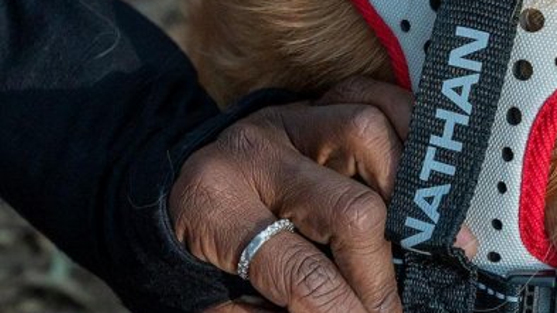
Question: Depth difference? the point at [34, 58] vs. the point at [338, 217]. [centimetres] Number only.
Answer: 8.6

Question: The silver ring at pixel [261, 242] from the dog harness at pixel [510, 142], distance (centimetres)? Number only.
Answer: 8.5

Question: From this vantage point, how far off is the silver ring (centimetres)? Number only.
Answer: 57.1

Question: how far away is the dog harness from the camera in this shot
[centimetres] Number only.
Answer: 55.2

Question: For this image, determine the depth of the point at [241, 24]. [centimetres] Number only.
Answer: 63.4

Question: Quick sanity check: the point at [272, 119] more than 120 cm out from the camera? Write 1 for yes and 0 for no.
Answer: 0

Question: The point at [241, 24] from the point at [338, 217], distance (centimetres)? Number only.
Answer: 10.4

